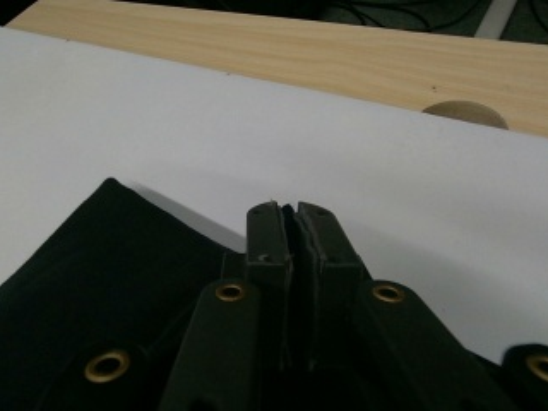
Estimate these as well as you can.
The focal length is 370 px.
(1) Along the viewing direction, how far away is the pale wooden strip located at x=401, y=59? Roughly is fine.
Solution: That's 26 cm.
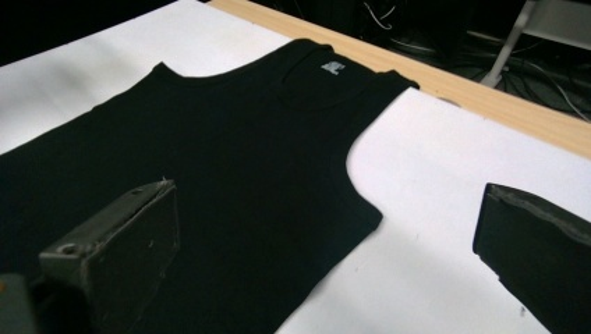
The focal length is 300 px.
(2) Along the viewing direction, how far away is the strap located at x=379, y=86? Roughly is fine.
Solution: That's 38 cm.
